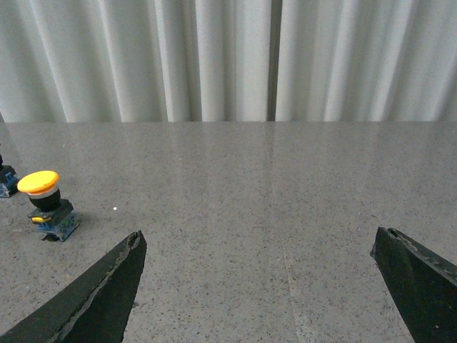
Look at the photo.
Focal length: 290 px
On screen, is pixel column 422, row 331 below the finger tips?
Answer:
yes
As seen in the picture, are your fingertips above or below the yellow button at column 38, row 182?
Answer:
below
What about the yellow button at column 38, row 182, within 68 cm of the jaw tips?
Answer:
yes
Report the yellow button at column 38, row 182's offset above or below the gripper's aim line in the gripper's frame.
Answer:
8.8 cm down
